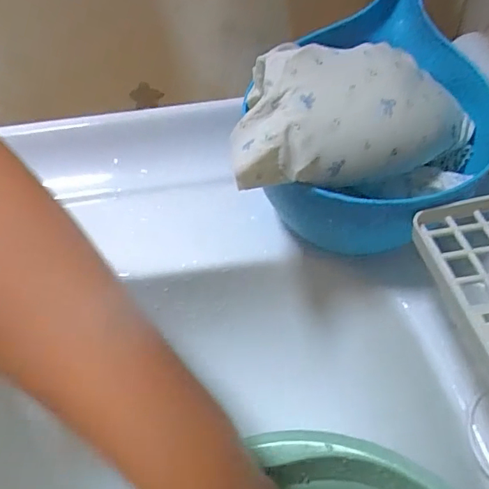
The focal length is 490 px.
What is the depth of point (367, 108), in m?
0.253
